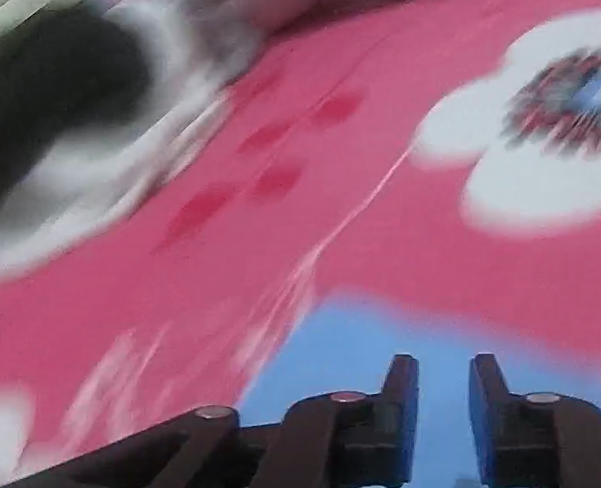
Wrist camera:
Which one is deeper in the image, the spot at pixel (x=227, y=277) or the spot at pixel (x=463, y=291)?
spot at pixel (x=227, y=277)
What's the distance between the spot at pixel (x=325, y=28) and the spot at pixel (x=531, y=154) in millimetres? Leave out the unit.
399
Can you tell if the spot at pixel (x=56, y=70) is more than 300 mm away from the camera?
yes
